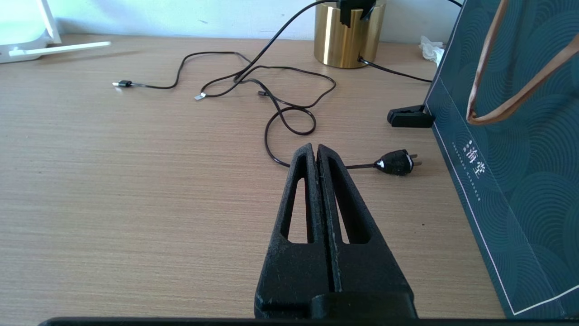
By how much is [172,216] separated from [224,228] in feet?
0.210

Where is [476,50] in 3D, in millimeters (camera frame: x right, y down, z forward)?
(210, -130, 328)

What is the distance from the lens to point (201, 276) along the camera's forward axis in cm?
28.1

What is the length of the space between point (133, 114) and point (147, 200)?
18.1cm

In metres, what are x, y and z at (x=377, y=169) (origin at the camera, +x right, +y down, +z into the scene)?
(0.109, 0.007, 0.368)

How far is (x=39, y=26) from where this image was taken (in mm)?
579

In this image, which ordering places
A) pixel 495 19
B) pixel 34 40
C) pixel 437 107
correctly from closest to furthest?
pixel 495 19, pixel 437 107, pixel 34 40

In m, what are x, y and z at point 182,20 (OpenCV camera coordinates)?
(-0.229, -0.304, 0.614)

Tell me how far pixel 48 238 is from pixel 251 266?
0.733 feet

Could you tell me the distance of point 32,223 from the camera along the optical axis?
0.322m

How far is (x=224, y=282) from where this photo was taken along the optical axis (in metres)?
0.278

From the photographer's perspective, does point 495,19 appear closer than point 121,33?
Yes

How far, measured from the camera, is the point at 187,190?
35.4cm

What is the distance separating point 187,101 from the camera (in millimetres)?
479

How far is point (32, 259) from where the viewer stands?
0.295 m

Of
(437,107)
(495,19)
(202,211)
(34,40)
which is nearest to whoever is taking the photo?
(495,19)

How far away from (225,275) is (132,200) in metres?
0.153

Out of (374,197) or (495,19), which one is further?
(374,197)

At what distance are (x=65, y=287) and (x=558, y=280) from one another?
0.418 m

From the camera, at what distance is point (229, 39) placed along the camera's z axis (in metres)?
0.631

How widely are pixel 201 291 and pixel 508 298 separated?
28.1cm

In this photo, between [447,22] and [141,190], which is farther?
[447,22]

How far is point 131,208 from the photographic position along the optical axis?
0.337 m
